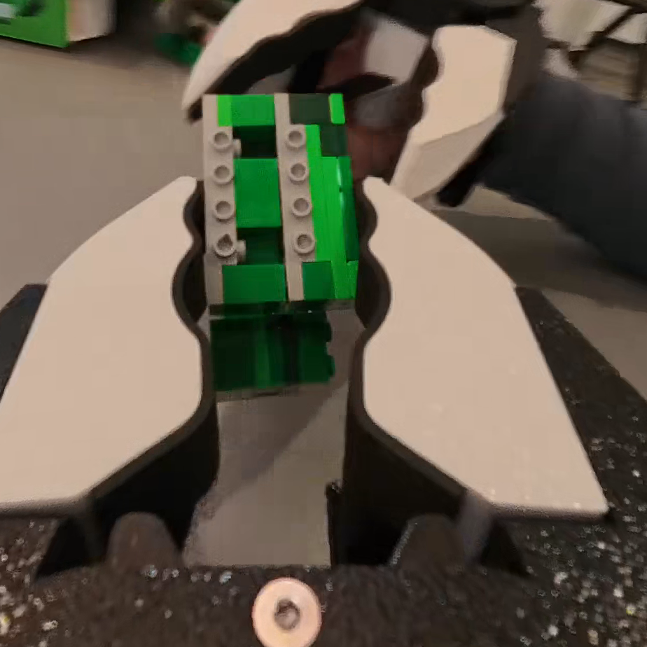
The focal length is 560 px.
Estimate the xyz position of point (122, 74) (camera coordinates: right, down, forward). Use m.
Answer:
(-0.150, -0.186, 0.384)

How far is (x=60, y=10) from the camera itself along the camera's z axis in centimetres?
35.8

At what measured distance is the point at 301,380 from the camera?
131mm

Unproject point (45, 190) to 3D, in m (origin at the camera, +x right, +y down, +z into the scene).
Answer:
(-0.146, -0.071, 0.277)

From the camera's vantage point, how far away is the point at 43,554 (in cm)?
6.1

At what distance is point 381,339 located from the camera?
8.6 cm

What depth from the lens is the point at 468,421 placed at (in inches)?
3.00

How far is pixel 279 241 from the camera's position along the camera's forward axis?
0.399ft

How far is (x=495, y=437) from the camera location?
7.5 centimetres

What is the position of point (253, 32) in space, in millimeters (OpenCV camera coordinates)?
(-23, -94, 166)

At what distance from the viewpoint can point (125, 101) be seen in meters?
0.359

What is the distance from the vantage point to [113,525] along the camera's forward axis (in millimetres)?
68
